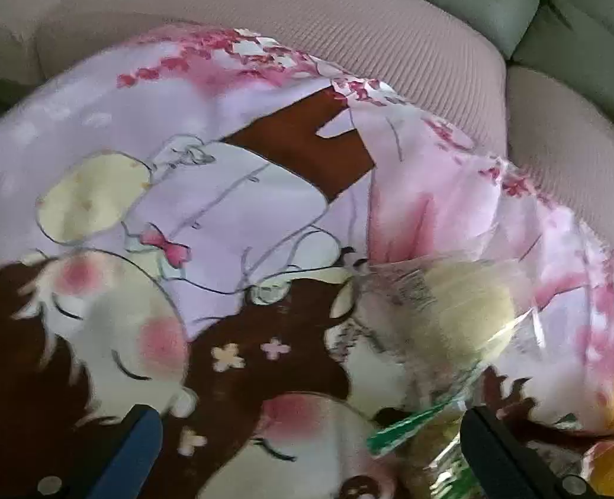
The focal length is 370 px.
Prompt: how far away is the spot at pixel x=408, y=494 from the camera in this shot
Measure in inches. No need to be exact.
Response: about 5 inches

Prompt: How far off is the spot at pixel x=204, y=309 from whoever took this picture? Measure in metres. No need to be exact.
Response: about 0.16 metres

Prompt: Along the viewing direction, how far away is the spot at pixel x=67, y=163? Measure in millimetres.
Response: about 181 millimetres

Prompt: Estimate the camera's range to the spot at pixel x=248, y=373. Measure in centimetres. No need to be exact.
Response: about 15 centimetres

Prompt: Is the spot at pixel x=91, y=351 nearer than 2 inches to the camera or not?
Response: nope

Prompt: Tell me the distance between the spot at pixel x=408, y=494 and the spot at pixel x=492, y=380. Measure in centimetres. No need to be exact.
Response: about 8 centimetres

